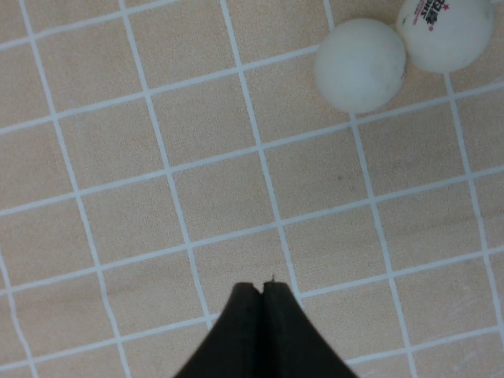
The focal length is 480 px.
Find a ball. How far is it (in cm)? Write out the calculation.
Location: (358, 71)
Edges: (315, 61), (404, 70)
Size in the image = √((404 - 315)² + (70 - 61)²) = 89 px
Physical size ≈ 3.7 cm
Distance from the camera = focal length × physical size / size in the image = 480 × 3.7 / 89 = 20.0 cm
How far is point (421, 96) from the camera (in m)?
0.234
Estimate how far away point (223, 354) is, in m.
0.083
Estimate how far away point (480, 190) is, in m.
0.238
